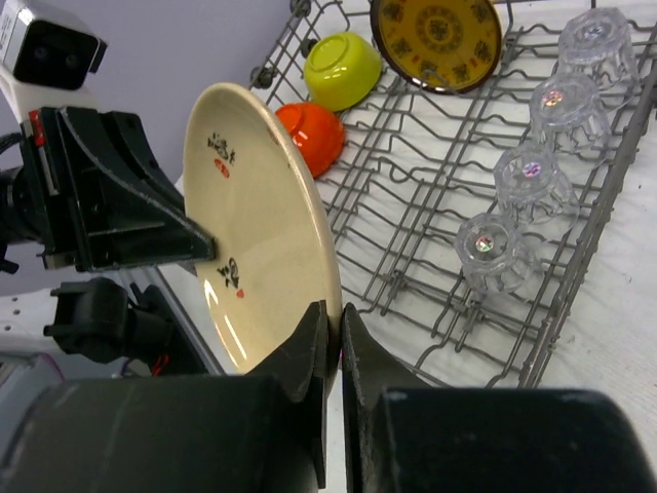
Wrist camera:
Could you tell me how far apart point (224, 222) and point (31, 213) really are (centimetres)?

14.0 centimetres

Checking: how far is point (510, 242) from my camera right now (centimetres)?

29.1 centimetres

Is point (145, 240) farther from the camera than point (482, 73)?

No

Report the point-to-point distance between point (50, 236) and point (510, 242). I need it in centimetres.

29.7 centimetres

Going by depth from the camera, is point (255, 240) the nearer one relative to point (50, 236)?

Yes

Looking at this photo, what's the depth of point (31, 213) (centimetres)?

25.2 centimetres

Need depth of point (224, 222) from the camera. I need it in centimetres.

21.2 centimetres

